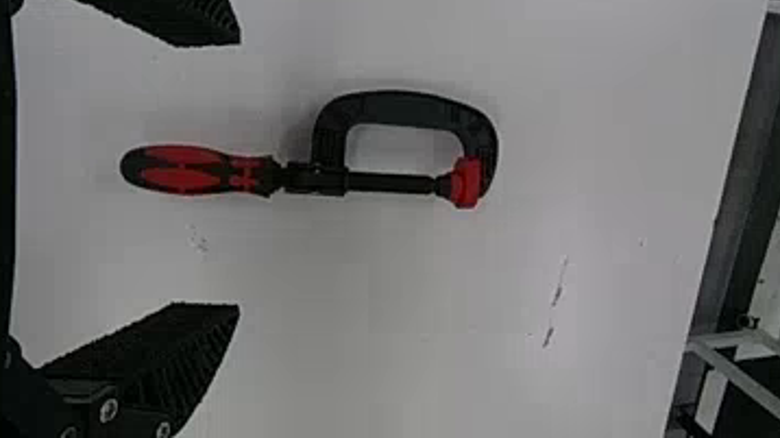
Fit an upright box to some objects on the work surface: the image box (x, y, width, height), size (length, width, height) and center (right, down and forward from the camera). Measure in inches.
1. red and black clamp: [122, 92, 377, 117], [7.8, 2.3, 1.5], [-1.3, -1.7, 10.3] in

